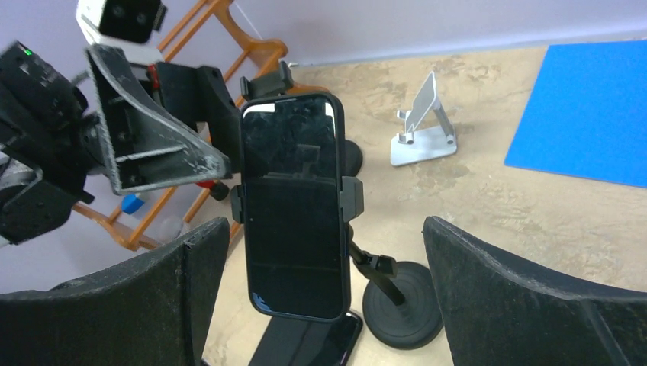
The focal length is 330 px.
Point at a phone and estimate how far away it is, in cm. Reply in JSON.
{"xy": [293, 123], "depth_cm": 22.0}
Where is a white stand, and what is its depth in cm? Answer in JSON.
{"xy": [421, 145], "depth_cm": 55.7}
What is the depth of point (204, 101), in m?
0.289
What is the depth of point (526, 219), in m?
0.419
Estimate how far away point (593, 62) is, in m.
0.471
